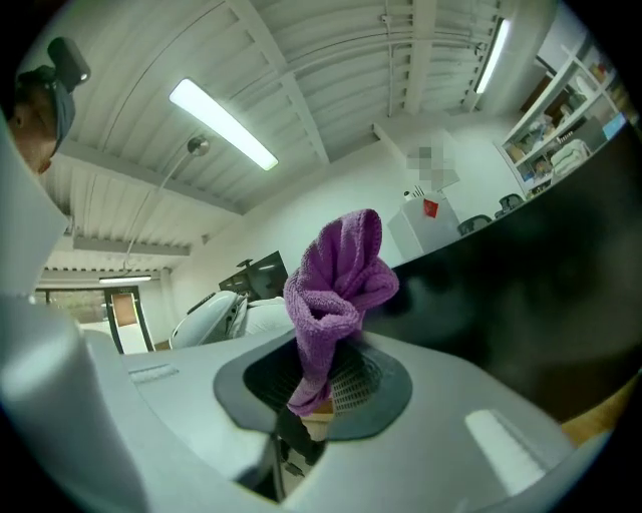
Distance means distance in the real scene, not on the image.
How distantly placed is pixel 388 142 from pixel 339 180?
0.85 meters

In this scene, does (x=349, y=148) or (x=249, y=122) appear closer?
(x=249, y=122)

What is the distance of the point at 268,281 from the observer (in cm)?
175.8

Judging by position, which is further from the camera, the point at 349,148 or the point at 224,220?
the point at 224,220

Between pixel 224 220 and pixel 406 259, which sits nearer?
pixel 406 259

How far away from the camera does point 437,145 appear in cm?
137.4

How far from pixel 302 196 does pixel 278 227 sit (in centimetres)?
56.0

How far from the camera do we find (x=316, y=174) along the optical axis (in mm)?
2015

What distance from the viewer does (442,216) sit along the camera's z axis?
1091mm

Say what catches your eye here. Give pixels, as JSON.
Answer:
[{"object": "cloth", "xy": [336, 282]}, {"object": "monitor", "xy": [543, 292]}]

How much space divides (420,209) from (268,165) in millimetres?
1507

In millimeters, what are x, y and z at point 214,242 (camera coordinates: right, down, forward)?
(-2001, -216, 2498)

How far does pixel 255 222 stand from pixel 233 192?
56.6 centimetres

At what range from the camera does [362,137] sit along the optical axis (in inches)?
73.55

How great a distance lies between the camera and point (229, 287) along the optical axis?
1982 millimetres

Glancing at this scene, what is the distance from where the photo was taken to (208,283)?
2472 mm

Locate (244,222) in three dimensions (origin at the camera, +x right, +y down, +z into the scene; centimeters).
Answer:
(-126.1, -52.0, 231.3)

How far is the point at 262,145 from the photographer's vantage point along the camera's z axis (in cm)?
112.1
